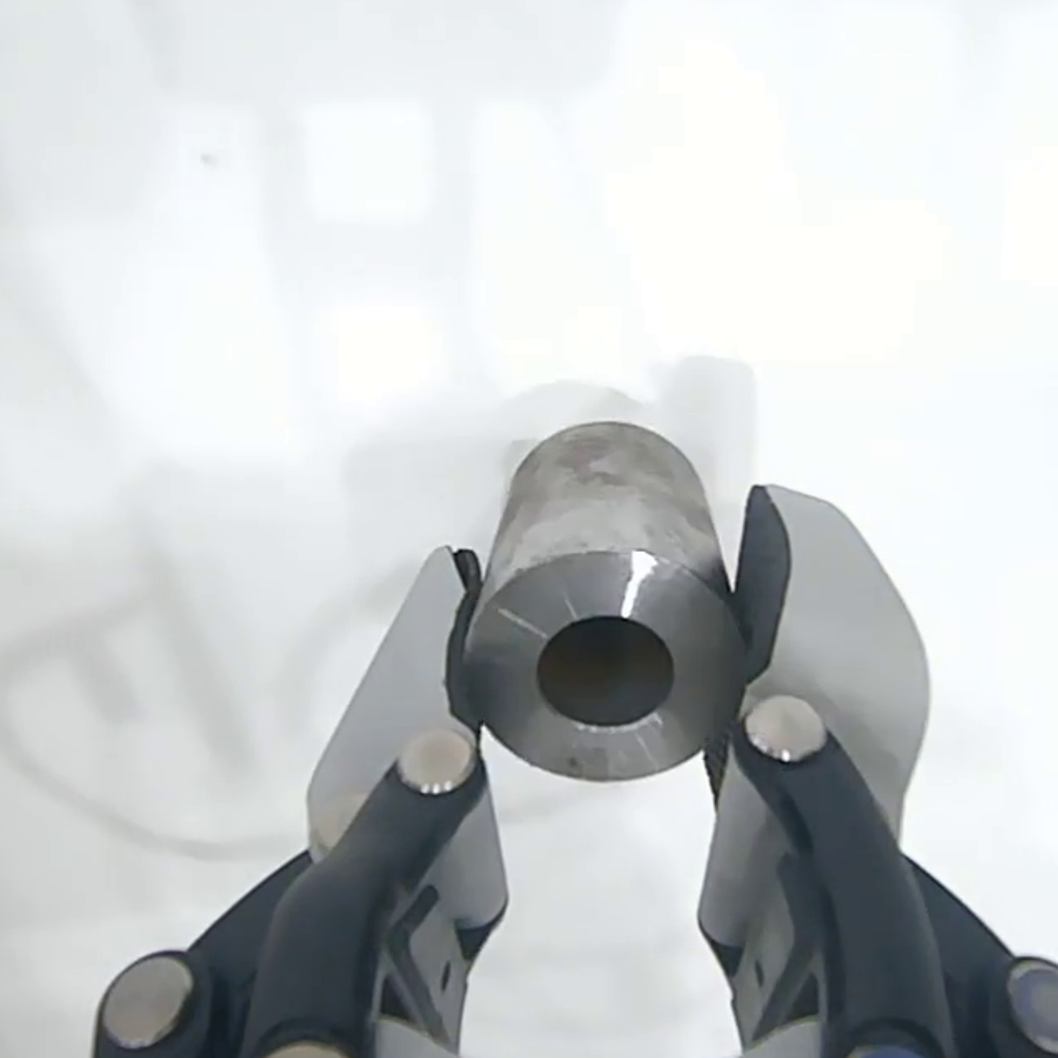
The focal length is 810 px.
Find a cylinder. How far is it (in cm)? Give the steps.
Location: (602, 645)
Opposite edges: (468, 635), (724, 573)
Size in the image = √((724 - 468)² + (635 - 573)²) = 263 px
Physical size ≈ 3.1 cm
Distance from the camera = focal length · physical size / size in the image = 810 · 3.1 / 263 = 9.5 cm
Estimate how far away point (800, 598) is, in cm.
8.7
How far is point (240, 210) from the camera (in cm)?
12.2
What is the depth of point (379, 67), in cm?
11.3
